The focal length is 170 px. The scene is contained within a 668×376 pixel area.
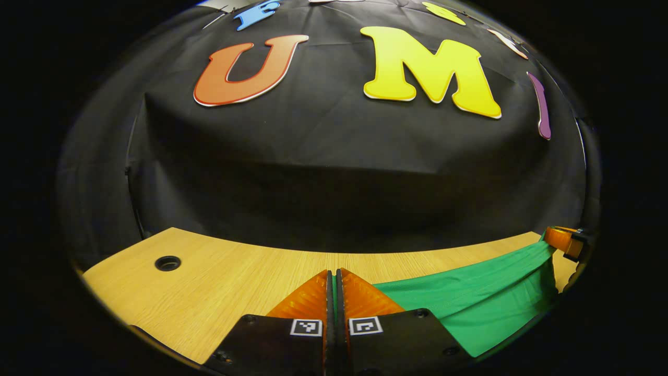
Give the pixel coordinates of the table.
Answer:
(218, 276)

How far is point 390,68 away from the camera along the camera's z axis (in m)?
0.232
